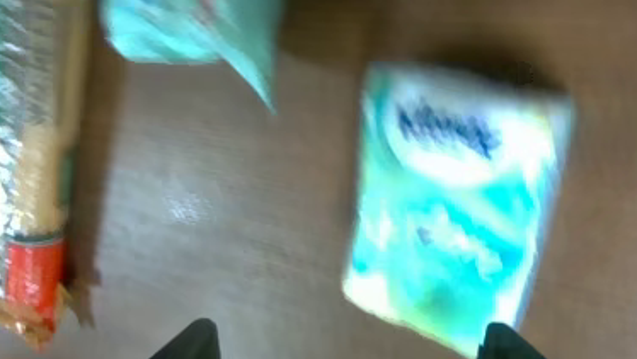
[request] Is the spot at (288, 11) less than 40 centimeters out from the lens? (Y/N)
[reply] Y
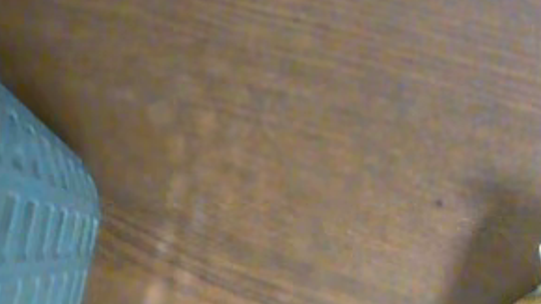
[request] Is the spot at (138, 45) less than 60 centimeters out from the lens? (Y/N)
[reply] Y
